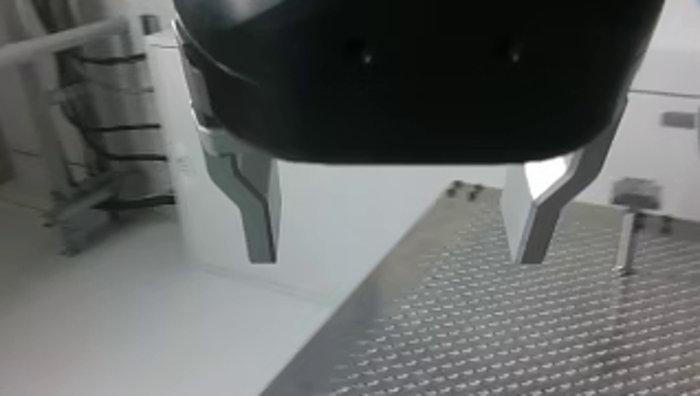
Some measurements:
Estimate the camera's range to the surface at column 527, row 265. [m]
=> 0.76 m
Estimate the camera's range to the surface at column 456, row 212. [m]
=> 0.88 m
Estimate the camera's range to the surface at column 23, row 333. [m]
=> 1.85 m
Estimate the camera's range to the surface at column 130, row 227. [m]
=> 2.39 m
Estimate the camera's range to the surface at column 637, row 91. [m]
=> 1.24 m
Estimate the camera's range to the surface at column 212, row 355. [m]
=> 1.73 m
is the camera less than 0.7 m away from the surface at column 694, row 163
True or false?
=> false
